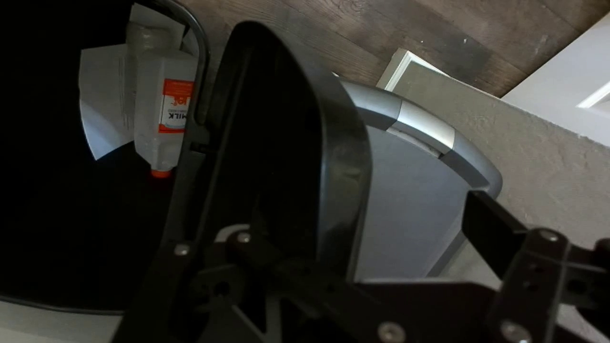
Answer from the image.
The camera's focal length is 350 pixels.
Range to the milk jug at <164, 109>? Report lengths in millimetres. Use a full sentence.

The distance from the camera to the milk jug at <164, 109> is 653 millimetres.

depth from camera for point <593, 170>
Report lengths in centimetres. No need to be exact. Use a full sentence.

From the lens, point <593, 170> is about 35 centimetres away.

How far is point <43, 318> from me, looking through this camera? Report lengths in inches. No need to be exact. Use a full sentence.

The distance between the lens and point <43, 318> is 19 inches.

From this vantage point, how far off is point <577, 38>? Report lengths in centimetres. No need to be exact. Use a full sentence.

Measured from the camera, point <577, 38> is 93 centimetres away.

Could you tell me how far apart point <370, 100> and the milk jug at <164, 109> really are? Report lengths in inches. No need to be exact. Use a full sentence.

The direct distance between point <370, 100> and the milk jug at <164, 109> works out to 18 inches.

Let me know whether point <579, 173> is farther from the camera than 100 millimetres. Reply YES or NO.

YES.

